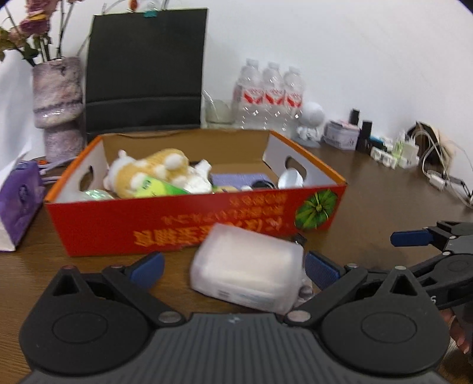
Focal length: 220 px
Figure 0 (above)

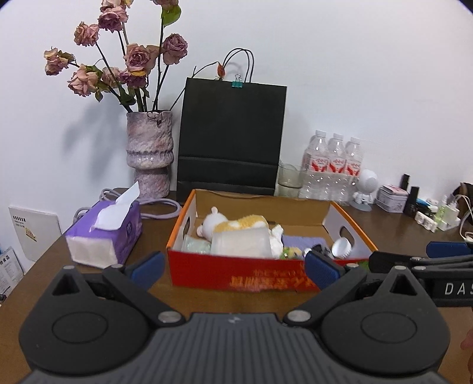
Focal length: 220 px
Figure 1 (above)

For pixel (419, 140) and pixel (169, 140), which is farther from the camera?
pixel (419, 140)
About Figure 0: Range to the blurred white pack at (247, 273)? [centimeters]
16.1 cm
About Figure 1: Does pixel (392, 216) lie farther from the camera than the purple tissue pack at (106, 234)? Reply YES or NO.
YES
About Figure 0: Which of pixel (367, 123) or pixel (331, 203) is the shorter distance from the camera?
pixel (331, 203)
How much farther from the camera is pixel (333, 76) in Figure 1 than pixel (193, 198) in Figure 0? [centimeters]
37.1 cm
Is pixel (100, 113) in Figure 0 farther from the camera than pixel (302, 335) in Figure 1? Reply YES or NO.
YES
